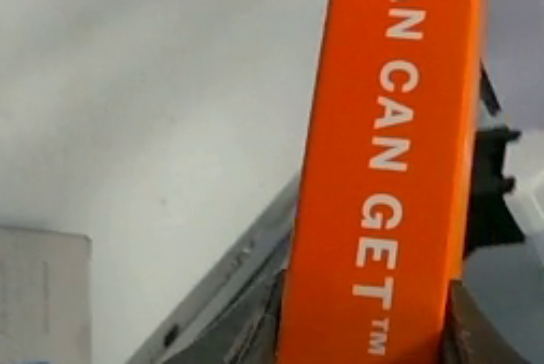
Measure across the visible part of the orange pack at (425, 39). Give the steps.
Physical span ~ 2.5 cm
Endpoints: (326, 25), (481, 48)
Span in pixels = sqrt((481 - 326)**2 + (48 - 25)**2) = 157 px
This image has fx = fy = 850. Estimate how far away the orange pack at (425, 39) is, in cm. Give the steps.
Distance from the camera = focal length * physical span / span in pixels = 850 * 2.5 / 157 = 13.5 cm
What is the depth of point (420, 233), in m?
0.124
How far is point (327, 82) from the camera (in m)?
0.133
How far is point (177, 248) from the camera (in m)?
0.540
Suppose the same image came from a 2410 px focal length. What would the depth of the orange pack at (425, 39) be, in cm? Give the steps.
Distance from the camera = focal length * physical span / span in pixels = 2410 * 2.5 / 157 = 38.4 cm
